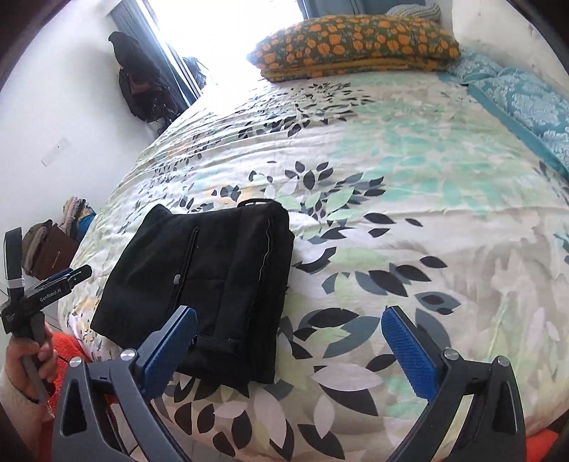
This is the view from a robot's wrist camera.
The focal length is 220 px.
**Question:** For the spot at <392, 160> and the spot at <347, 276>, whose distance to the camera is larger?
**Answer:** spot at <392, 160>

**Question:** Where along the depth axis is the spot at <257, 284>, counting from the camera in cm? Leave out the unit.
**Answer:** 17.5

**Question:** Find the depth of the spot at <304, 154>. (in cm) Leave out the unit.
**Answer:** 39.0

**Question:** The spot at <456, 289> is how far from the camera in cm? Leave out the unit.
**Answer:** 17.0

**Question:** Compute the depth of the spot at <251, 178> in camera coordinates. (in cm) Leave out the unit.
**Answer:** 38.6

